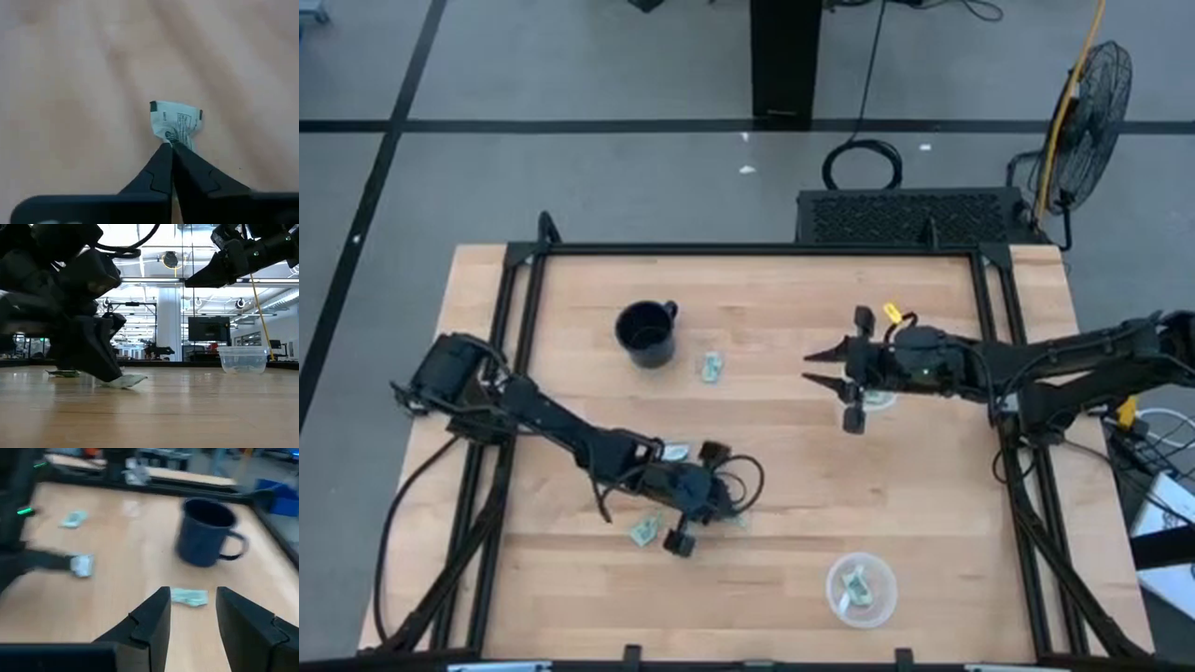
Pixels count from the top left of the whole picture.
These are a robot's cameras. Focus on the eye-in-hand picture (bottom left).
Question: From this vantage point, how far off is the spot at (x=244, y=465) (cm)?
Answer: 340.3 centimeters

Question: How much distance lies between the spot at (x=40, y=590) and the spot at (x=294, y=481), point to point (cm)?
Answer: 362.8 centimeters

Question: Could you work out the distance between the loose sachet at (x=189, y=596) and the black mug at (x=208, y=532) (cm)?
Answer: 10.4 centimeters

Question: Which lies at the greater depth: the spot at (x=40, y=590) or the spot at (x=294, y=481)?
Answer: The spot at (x=294, y=481)

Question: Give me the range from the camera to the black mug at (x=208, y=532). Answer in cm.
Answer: 35.4 centimeters

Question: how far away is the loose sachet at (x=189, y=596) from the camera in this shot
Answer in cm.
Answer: 34.6 centimeters

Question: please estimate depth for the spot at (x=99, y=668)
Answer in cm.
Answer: 3.7 centimeters

